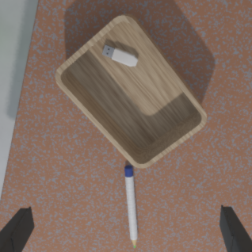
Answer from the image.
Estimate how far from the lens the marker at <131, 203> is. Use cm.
45.7 centimeters
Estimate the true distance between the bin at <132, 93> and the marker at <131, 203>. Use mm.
157 millimeters
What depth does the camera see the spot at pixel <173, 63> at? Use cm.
39.6 centimeters
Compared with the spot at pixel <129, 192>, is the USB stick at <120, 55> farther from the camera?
no
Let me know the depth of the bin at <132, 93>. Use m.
0.409 meters
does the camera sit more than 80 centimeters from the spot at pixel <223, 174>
no
